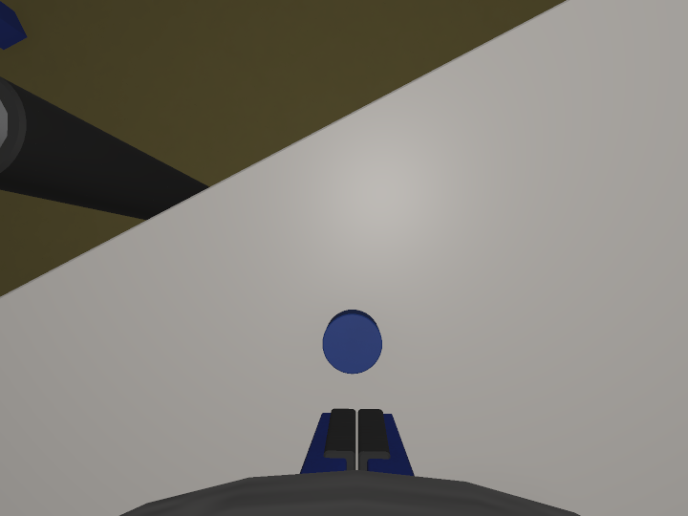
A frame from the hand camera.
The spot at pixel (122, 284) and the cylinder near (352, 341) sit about 0.194m from each other.
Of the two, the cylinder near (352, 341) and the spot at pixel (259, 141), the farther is the spot at pixel (259, 141).
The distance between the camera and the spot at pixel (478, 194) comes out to 0.319m.
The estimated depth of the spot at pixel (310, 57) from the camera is 1.281m.
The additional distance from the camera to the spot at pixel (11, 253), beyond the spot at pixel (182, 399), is 0.976m.
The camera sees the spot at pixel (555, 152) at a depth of 0.317m.
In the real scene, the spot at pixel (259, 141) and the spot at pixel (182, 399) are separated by 1.086m, point to point.
